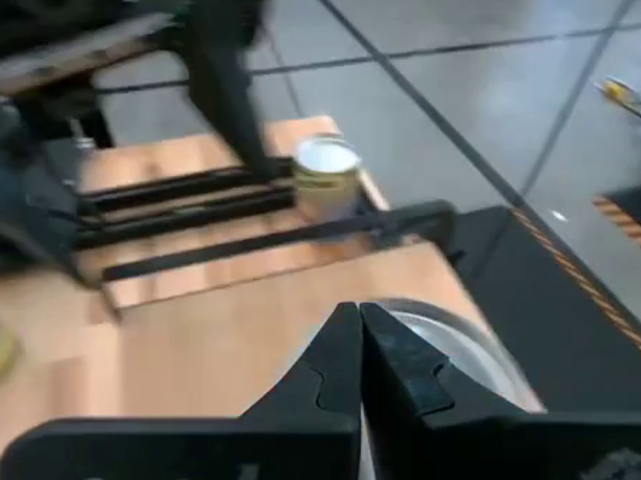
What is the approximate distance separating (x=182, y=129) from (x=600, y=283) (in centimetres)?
183.8

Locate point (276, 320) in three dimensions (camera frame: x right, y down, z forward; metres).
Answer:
(-0.024, 0.045, 0.258)

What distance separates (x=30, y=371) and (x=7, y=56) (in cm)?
32.7

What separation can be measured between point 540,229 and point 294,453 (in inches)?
75.48

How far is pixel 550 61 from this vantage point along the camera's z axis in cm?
275.9

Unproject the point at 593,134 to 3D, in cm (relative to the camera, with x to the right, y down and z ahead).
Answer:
(131.0, -50.8, 221.7)

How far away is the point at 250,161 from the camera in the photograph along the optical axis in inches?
7.03

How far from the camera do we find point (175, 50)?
18.5cm

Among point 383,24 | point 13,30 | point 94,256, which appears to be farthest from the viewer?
point 383,24

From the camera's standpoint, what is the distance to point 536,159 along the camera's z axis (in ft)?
6.81

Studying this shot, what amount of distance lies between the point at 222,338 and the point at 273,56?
2748mm

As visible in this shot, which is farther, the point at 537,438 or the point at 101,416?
the point at 101,416

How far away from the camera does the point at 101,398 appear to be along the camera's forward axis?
375mm

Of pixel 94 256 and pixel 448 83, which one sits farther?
pixel 448 83

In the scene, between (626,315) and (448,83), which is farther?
(448,83)

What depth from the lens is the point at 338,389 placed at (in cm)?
6.6

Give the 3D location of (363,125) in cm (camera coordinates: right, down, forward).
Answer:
(20.5, -55.1, 224.1)

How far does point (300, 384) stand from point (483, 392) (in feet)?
0.09

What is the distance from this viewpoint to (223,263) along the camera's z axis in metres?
0.48

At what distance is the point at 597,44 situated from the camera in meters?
2.95

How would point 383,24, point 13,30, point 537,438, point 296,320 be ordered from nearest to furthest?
point 537,438
point 13,30
point 296,320
point 383,24

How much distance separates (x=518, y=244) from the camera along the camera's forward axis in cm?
169.7

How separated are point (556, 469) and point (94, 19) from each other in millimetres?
186
